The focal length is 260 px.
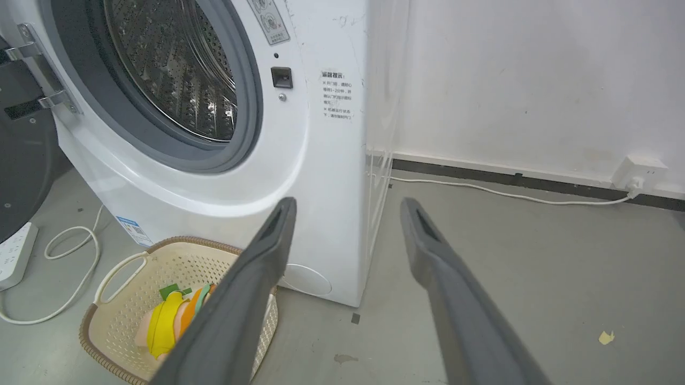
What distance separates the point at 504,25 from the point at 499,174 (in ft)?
1.303

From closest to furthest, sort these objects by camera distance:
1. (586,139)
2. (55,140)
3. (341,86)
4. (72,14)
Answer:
(341,86)
(72,14)
(55,140)
(586,139)

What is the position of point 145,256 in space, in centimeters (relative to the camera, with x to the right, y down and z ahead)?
(-40.5, 9.7, 53.4)

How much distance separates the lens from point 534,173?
2.517ft

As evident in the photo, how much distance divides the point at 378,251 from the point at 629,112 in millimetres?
718

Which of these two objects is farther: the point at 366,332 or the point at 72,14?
the point at 366,332

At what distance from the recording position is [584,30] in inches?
21.82

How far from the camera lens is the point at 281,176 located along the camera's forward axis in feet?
1.300

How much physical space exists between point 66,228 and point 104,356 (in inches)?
27.81

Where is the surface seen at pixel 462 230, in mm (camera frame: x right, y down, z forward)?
(344, 58, 749)

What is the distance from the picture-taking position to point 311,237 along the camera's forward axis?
44.4 centimetres

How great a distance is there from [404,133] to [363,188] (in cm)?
54.3

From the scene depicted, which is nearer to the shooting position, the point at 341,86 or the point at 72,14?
the point at 341,86

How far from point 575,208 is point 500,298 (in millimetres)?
435

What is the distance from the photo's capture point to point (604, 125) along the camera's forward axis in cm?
65.1

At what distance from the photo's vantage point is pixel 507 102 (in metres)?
0.689

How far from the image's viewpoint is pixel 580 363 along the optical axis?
501 mm

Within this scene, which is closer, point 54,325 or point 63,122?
point 63,122

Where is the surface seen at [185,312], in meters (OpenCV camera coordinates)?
(-0.304, 0.199, 0.504)

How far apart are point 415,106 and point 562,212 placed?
546mm

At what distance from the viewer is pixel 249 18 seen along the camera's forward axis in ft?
0.892

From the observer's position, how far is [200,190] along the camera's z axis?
480 mm

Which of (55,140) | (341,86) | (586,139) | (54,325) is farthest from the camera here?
(586,139)
